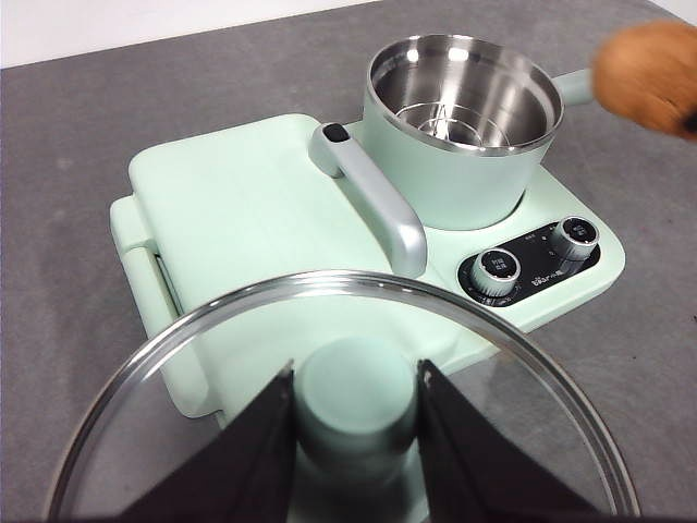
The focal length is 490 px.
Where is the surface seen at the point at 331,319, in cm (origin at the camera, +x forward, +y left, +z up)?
(19.4, 1.0, -2.3)

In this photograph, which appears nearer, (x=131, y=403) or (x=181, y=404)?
(x=131, y=403)

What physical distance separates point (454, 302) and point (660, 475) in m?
0.29

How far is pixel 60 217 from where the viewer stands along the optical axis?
45.6cm

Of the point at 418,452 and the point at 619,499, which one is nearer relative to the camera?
the point at 418,452

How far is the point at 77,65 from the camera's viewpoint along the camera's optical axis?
603 millimetres

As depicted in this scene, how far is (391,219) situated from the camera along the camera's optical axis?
1.063 feet

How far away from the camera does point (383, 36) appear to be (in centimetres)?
70.9

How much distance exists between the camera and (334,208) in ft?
1.23

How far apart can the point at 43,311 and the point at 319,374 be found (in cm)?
37.1

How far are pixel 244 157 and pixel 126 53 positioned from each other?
1.150ft

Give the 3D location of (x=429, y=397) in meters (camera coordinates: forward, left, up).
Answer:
(0.100, -0.015, -0.027)

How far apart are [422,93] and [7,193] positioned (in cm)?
40.0

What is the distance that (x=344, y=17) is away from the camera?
732 millimetres

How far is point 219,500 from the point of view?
70mm

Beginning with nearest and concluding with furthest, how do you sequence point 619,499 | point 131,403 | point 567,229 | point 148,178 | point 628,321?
point 619,499, point 131,403, point 148,178, point 567,229, point 628,321

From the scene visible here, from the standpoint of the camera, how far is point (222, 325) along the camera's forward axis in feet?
0.60

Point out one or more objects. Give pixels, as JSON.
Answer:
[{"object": "glass lid", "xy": [328, 372]}]
